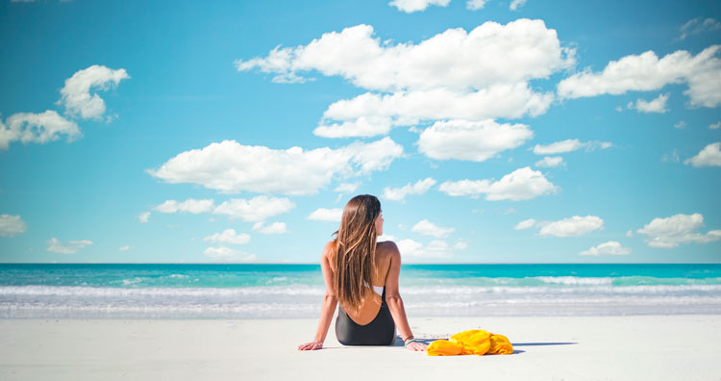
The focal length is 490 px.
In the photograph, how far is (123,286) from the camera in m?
22.5

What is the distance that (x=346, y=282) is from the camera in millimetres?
4445

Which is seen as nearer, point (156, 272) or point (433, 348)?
point (433, 348)

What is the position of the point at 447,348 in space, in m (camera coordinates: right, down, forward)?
(0.78, 1.42, 4.40)

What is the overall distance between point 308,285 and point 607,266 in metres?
44.6

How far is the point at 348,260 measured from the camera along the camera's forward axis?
438 cm

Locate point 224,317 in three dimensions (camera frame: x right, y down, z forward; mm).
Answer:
(-2443, 2288, 8797)

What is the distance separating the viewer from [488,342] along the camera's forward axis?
4480mm

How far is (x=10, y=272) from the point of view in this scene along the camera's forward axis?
109ft

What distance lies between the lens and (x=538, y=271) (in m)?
41.9

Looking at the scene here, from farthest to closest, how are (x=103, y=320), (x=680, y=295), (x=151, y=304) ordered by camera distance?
(x=680, y=295) → (x=151, y=304) → (x=103, y=320)

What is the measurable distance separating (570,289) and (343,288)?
51.7 feet

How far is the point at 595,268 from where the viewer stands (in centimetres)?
4797

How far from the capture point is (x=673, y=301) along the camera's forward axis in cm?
1282

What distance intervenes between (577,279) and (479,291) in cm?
994

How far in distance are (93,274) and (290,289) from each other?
2174 cm

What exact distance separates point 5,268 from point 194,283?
23794 mm

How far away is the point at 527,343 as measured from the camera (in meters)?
5.42

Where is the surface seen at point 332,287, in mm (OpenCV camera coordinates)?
(-261, 890, 4512)

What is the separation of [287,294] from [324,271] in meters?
10.4

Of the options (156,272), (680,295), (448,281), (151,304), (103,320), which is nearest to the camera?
(103,320)

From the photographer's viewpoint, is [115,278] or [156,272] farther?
[156,272]
